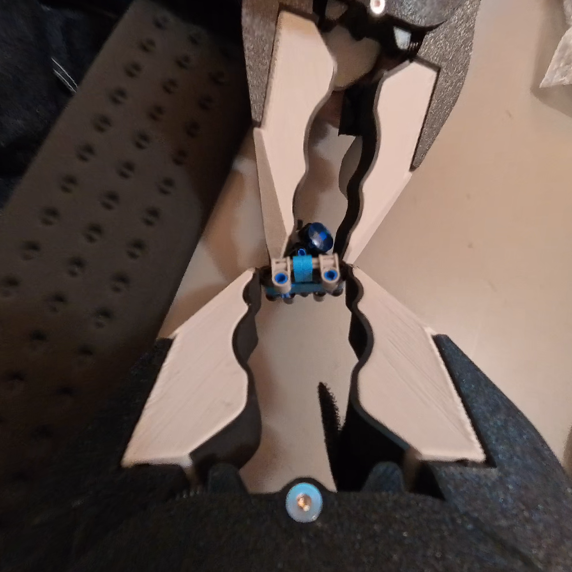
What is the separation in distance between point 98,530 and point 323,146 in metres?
0.242

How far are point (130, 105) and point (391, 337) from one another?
0.214m

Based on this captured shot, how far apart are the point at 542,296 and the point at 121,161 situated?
0.293m

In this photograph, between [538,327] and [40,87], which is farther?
[40,87]

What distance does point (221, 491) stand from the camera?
55 millimetres

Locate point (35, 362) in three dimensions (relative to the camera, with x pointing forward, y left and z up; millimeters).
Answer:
(170, 127, -41)

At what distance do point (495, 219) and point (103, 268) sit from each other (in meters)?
0.265

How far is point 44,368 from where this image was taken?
170 millimetres

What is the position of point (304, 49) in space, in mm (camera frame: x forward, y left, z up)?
(127, -8, 91)

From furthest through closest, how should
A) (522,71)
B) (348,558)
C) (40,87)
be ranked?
1. (522,71)
2. (40,87)
3. (348,558)

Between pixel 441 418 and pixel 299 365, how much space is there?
13.5cm

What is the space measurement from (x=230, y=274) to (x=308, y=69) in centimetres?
12.2

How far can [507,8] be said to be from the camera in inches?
11.06

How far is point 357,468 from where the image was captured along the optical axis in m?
0.179

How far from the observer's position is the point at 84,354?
174mm

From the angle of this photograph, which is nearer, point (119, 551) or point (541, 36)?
point (119, 551)

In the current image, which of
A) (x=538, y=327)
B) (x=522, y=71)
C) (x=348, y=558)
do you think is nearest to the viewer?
(x=348, y=558)

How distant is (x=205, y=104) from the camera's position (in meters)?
0.215

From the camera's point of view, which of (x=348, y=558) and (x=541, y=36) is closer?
(x=348, y=558)

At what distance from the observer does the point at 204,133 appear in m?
0.211

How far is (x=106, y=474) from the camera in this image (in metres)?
0.060

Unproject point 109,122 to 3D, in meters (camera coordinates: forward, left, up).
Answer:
(0.204, 0.104, 0.097)

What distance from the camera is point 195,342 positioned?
0.092m
